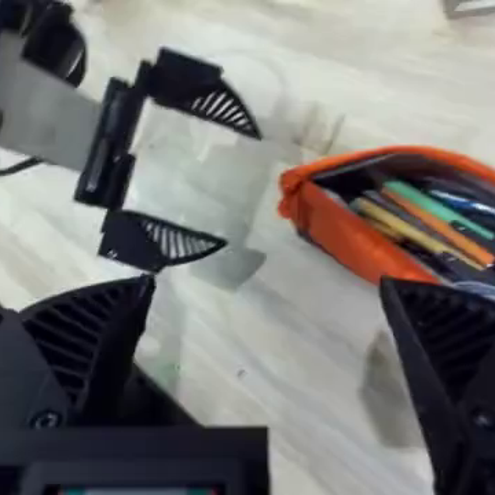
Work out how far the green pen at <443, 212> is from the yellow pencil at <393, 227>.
40 mm
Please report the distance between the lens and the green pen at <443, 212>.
387 mm
